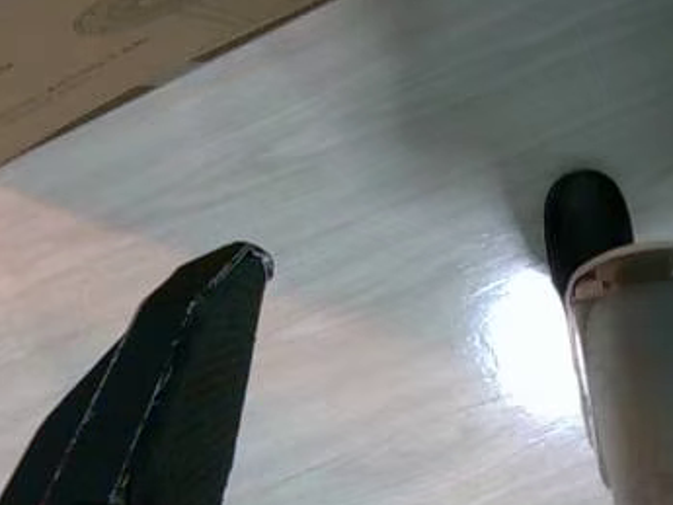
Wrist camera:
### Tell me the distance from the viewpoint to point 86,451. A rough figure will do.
~7cm

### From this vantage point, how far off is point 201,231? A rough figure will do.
~66cm

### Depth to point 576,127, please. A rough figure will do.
~60cm

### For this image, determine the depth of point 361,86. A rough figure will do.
~62cm

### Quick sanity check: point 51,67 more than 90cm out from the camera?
nope

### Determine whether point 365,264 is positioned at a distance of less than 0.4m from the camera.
nope

